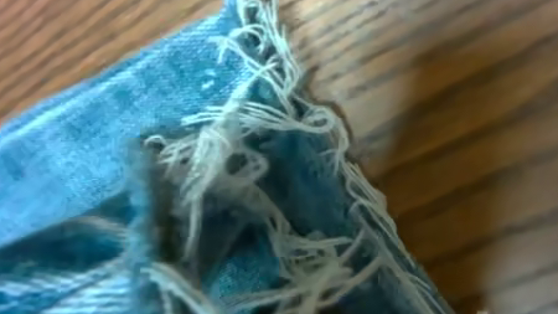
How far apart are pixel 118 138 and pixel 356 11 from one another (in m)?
0.063

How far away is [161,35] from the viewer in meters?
0.094

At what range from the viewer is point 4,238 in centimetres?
11.5

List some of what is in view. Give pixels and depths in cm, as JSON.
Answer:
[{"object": "hem", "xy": [273, 188], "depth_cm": 9.0}]

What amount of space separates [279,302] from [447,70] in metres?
0.060

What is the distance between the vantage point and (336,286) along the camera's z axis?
0.089 m

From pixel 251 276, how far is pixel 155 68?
2.07 inches

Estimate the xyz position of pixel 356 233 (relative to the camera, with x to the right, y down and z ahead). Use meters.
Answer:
(0.017, 0.017, 0.087)

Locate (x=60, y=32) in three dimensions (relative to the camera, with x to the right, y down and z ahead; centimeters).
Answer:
(-5.4, -3.1, 10.2)

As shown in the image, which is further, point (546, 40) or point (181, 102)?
point (181, 102)

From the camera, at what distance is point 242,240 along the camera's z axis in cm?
9.3

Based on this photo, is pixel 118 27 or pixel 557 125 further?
pixel 118 27

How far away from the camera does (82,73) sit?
4.02 inches

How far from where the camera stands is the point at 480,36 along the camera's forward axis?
0.247ft

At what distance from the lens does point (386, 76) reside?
0.268 feet

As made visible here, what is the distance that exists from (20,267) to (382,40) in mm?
109

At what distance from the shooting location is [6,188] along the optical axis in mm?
111
